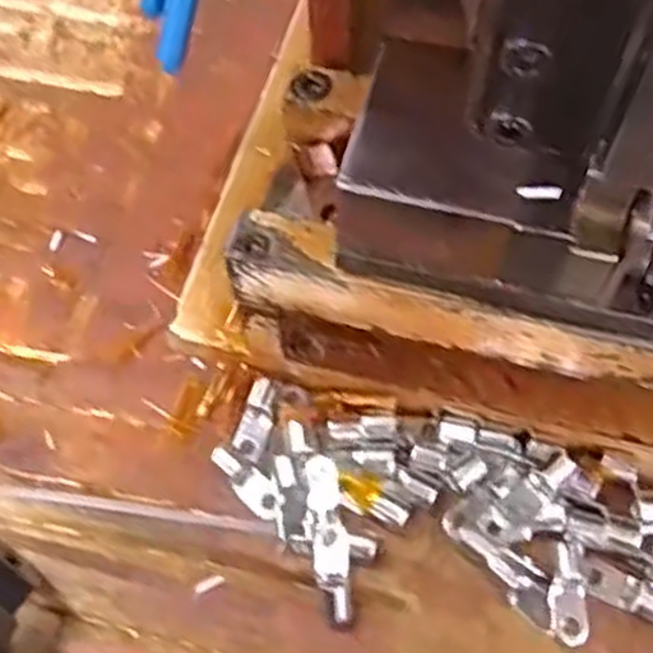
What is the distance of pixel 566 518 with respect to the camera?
0.307m

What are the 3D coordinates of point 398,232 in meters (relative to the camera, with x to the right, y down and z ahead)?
(0.021, -0.027, 0.251)

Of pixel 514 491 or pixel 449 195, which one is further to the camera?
pixel 514 491

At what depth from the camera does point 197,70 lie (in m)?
0.418

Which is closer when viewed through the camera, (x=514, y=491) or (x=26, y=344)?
(x=514, y=491)

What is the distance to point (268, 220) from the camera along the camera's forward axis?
0.282 metres

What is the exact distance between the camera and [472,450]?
0.321m

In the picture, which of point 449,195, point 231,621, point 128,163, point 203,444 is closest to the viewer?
point 449,195

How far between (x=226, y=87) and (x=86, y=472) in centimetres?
19.1

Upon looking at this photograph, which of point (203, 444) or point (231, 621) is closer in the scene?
point (231, 621)

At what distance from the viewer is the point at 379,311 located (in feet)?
0.912

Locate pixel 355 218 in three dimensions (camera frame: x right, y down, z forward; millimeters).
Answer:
(8, -31, 249)

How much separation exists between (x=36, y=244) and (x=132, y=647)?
17.5 centimetres

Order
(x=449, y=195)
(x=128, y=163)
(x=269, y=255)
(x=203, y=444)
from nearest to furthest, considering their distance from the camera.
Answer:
(x=449, y=195) → (x=269, y=255) → (x=203, y=444) → (x=128, y=163)

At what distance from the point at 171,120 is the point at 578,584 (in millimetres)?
266

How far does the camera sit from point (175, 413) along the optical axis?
33.7cm

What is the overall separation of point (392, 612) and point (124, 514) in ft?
0.338

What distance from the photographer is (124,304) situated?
363mm

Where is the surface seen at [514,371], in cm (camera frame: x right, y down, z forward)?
(7.1, 1.7, 33.2)

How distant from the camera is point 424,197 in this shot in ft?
0.773

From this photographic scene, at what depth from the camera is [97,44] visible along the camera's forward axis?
0.434m
